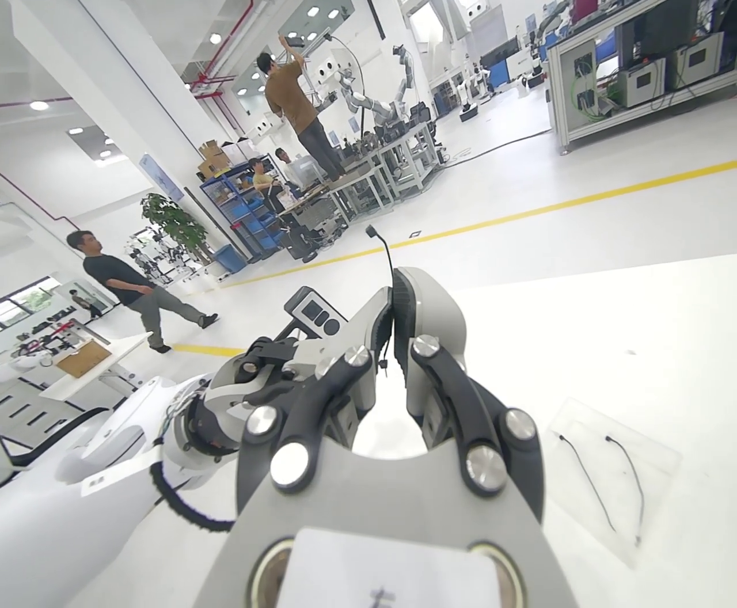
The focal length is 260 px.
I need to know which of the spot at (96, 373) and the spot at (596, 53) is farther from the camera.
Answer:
The spot at (596, 53).
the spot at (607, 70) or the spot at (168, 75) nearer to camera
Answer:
The spot at (607, 70).
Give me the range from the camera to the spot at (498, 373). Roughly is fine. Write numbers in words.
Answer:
Forty centimetres.
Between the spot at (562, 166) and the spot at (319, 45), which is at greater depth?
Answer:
The spot at (319, 45).
